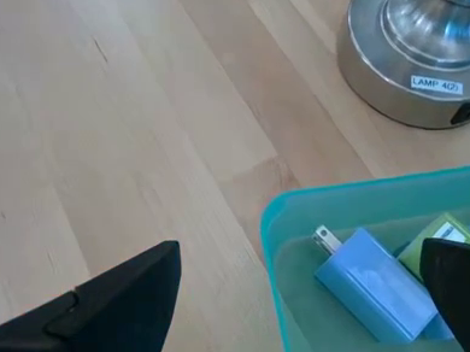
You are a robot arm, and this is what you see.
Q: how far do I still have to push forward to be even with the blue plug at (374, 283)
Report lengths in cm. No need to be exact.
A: ~7 cm.
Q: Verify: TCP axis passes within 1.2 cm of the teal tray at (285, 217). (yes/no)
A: No.
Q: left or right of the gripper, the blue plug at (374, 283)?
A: Right.
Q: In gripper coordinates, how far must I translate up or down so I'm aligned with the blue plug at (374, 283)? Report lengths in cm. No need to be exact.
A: Down: 5 cm.
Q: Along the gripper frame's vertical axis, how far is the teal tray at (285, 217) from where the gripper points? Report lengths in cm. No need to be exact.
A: Down: 3 cm.
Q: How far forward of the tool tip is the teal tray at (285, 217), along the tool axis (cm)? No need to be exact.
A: ~10 cm.
